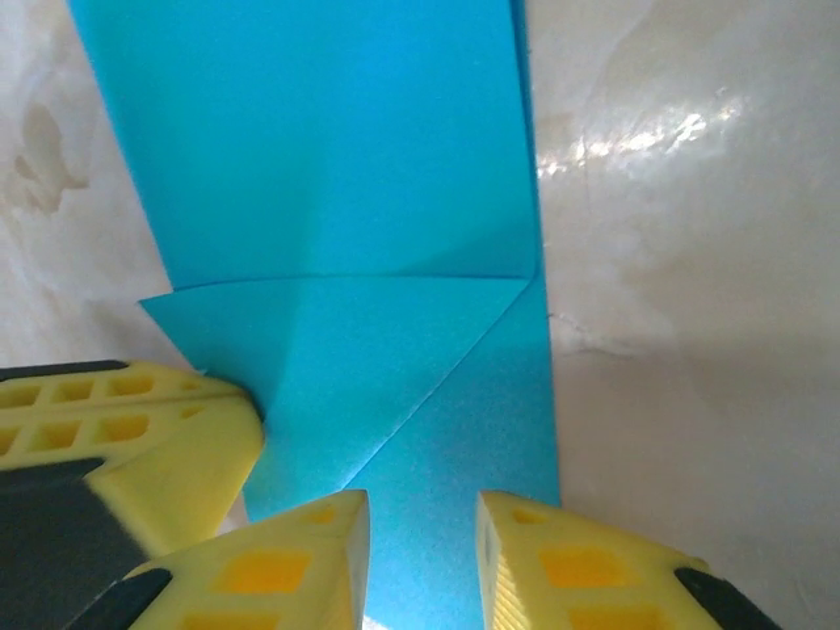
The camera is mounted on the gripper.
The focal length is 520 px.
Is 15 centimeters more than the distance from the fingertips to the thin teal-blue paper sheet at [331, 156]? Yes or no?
Yes

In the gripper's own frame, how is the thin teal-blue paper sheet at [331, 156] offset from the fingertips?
1.6 centimeters to the left, then 5.9 centimeters up, then 2.5 centimeters forward

